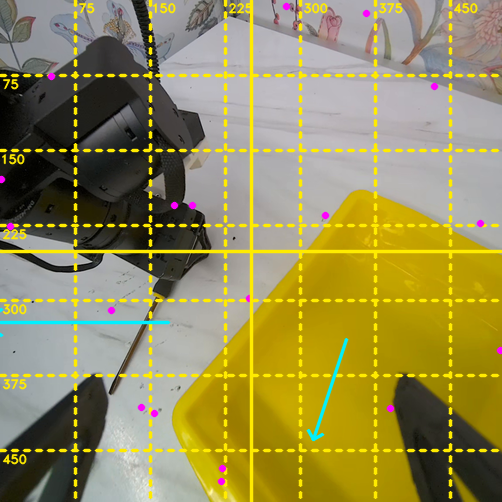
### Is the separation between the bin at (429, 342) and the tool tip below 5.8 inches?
No

